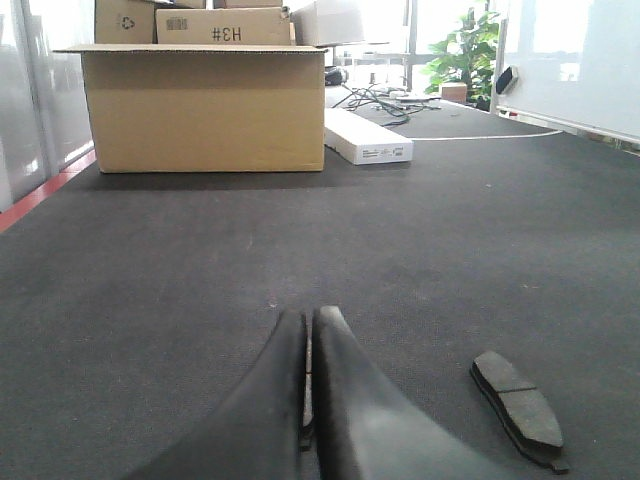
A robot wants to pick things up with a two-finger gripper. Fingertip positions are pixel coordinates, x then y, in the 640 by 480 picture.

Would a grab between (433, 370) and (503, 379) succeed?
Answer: No

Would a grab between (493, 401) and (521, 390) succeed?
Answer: No

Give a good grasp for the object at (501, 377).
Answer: [[479, 406], [552, 401]]

